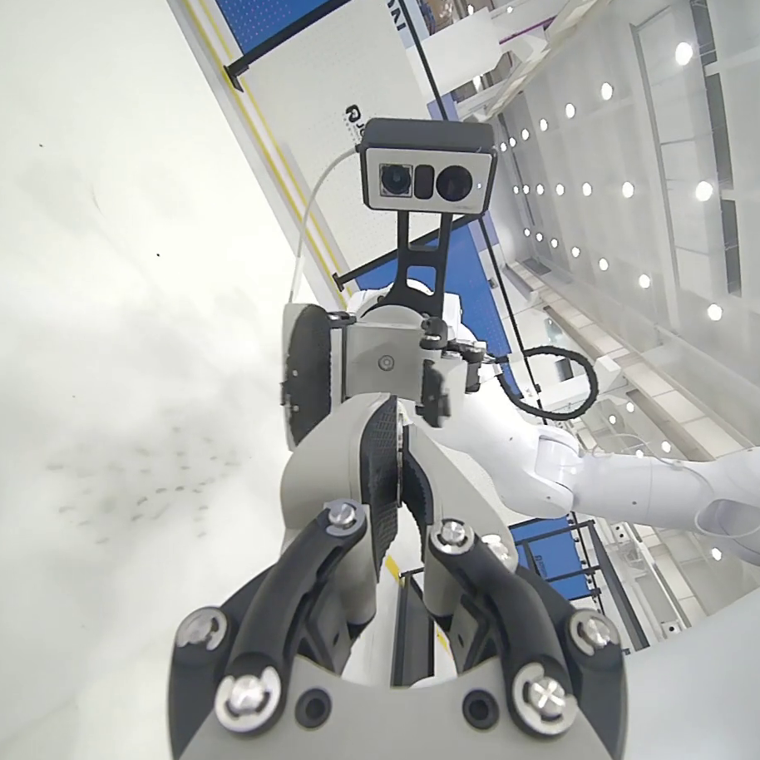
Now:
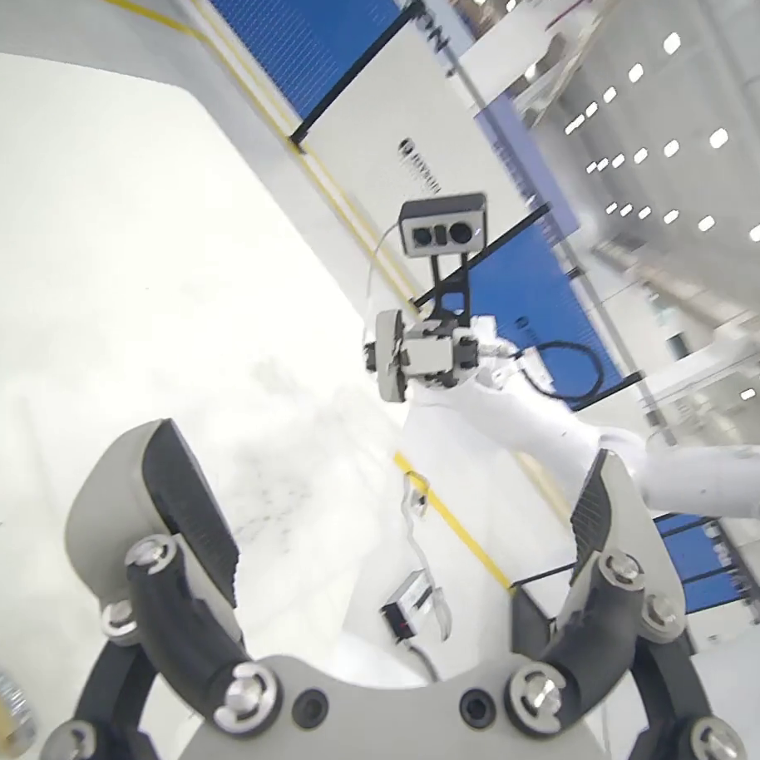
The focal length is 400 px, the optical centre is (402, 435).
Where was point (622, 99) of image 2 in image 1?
[553, 132]
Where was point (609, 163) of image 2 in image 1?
[531, 190]
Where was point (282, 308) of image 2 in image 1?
[216, 230]
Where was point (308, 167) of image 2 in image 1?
[241, 105]
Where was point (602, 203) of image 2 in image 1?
[521, 225]
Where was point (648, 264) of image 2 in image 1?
[551, 290]
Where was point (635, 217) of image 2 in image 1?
[547, 245]
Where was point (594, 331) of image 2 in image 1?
[507, 341]
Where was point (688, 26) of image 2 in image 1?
[622, 78]
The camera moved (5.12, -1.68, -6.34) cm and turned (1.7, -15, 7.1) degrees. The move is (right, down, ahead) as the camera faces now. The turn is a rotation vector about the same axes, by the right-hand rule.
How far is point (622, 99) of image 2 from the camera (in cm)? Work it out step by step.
Same point in image 1: (553, 132)
Lens distortion: too large to triangulate
Depth by eye ≈ 514.7 cm
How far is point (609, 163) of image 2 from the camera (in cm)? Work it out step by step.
Same point in image 1: (531, 190)
Lens distortion: too large to triangulate
Depth by eye ≈ 559.9 cm
